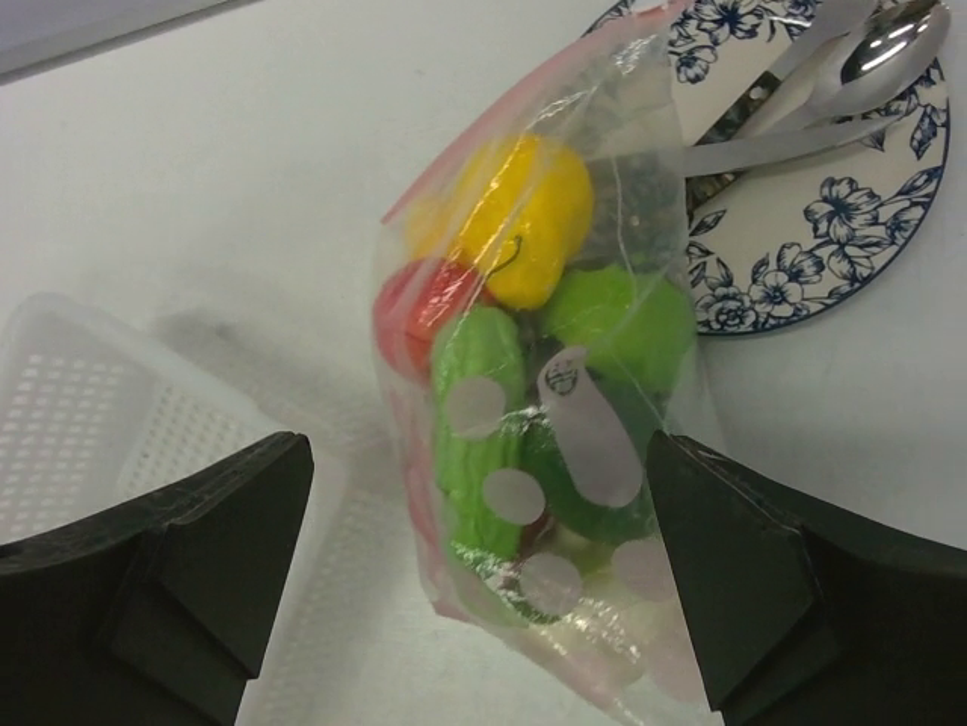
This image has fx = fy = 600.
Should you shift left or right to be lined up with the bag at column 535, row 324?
Right.
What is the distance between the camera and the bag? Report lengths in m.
0.261 meters.
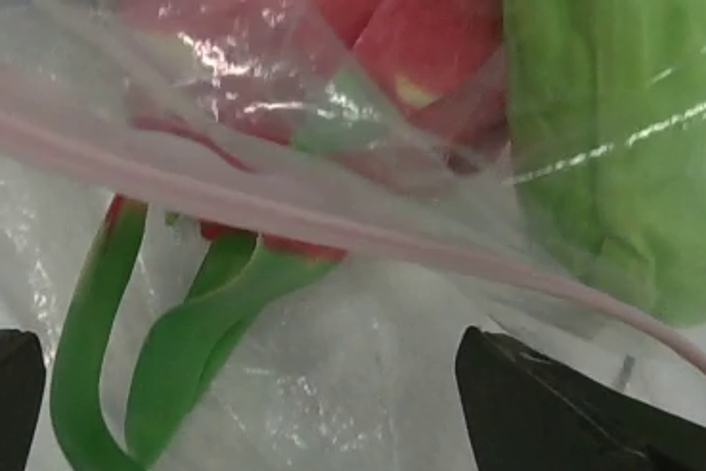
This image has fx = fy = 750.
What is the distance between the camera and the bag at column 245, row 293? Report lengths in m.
0.165 meters.
